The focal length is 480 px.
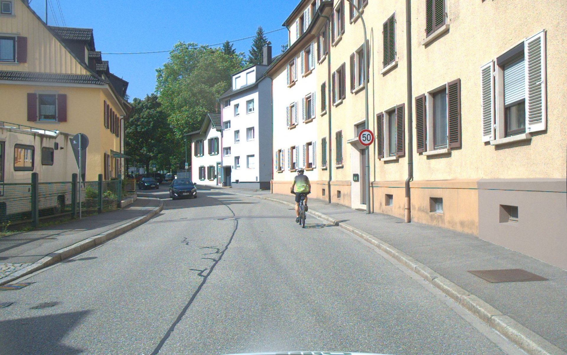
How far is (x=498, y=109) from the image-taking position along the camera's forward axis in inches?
370

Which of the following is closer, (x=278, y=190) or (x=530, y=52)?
(x=530, y=52)

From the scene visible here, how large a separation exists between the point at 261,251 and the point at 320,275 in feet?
8.27

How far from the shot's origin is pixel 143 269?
27.3ft

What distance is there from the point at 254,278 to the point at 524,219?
187 inches

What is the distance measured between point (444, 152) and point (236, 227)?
6512 millimetres

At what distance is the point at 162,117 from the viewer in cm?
7696

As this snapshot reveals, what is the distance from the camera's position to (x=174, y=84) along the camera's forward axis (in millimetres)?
75795

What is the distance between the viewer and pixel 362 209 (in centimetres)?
1907

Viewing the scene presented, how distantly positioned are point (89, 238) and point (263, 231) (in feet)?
14.9

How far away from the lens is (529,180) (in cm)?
803

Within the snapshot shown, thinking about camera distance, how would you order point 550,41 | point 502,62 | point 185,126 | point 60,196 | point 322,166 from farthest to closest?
point 185,126, point 322,166, point 60,196, point 502,62, point 550,41

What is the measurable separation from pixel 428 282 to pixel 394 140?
9773mm

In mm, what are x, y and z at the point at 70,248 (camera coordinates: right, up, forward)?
(-4981, -1599, 10915)

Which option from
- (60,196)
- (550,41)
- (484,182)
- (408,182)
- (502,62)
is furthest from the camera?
(60,196)

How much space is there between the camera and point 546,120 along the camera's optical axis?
7.54m

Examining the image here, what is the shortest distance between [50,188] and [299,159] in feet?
56.1

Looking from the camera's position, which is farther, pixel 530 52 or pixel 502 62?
pixel 502 62

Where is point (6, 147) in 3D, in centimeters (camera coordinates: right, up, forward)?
(-859, 79, 1453)

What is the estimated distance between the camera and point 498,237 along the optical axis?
9309 mm

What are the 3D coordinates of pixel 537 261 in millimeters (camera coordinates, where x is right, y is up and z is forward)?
(3989, -1314, 7629)

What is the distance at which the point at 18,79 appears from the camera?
908 inches

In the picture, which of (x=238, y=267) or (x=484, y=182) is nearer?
(x=238, y=267)
